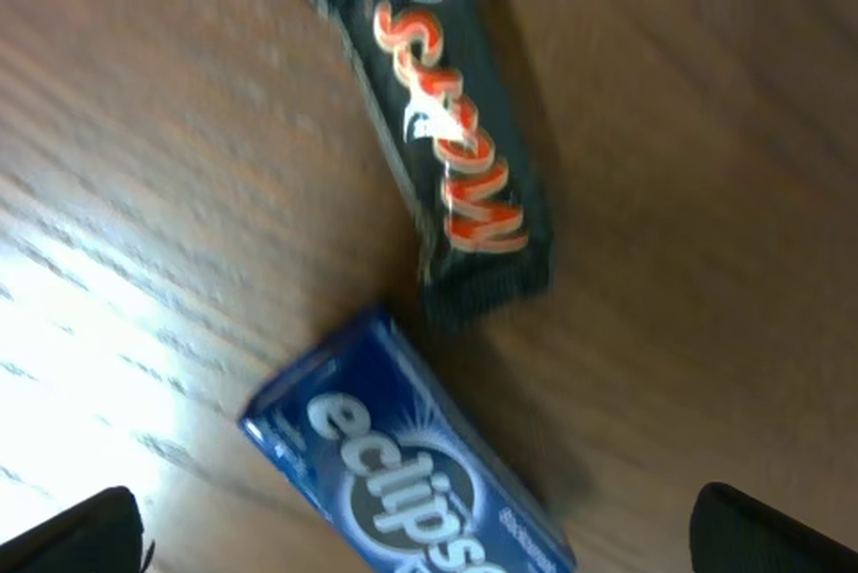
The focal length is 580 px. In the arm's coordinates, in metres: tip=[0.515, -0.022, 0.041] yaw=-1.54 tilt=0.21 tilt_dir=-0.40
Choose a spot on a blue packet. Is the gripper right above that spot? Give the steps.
Blue packet: at (355, 422)
Where the gripper would land: (397, 451)
Error right in the picture ≈ -0.009 m
Error up in the picture ≈ 0.006 m
Picture right, in the arm's axes = (cos(yaw), sin(yaw)) = (cos(-1.54), sin(-1.54)) = (0.031, -1.000)
Picture up, in the arm's axes = (-sin(yaw), cos(yaw)) = (1.000, 0.031)
Move = error right × picture right + error up × picture up = -0.009 × (0.031, -1.000) + 0.006 × (1.000, 0.031) = (0.006, 0.009) m
Target = tip + move = (0.515, -0.022) + (0.006, 0.009) = (0.521, -0.013) m
Length of the move = √(0.006² + 0.009²) = 0.011 m
Lined up (within 0.02 m)? 0.011 < 0.02, so yes
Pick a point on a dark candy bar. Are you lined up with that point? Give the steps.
Dark candy bar: at (416, 41)
Where the gripper would land: (397, 451)
Error right in the picture ≈ 0.003 m
Error up in the picture ≈ 0.080 m
Picture right, in the arm's axes = (cos(yaw), sin(yaw)) = (cos(-1.54), sin(-1.54)) = (0.031, -1.000)
Picture up, in the arm's axes = (-sin(yaw), cos(yaw)) = (1.000, 0.031)
Move = error right × picture right + error up × picture up = 0.003 × (0.031, -1.000) + 0.080 × (1.000, 0.031) = (0.080, -0.001) m
Target = tip + move = (0.515, -0.022) + (0.080, -0.001) = (0.595, -0.023) m
Length of the move = √(0.080² + (-0.001)²) = 0.080 m
Lined up (within 0.02 m)? 0.080 ≥ 0.02, so no
